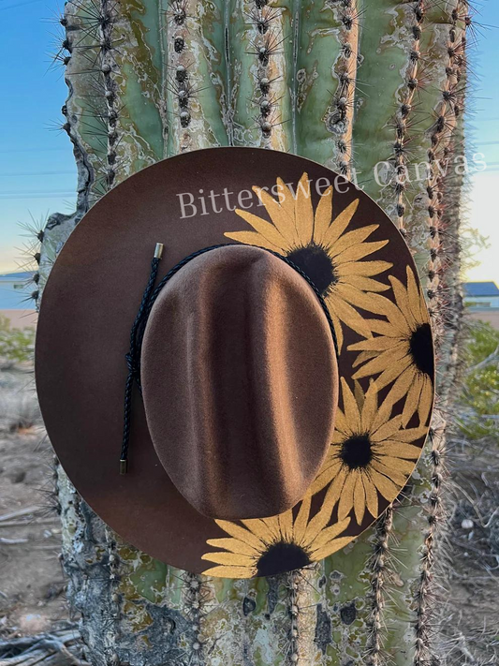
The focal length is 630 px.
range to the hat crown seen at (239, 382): 20 in
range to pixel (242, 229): 23 in
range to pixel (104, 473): 23 in
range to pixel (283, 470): 20 in
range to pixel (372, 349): 24 in
